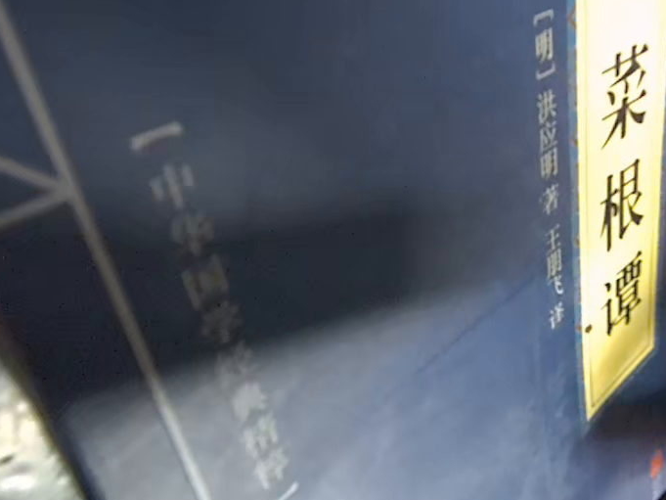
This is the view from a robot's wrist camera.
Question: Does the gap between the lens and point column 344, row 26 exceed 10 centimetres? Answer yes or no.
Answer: no

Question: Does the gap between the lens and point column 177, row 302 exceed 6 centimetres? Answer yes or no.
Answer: yes

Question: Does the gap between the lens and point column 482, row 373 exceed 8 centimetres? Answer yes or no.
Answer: yes

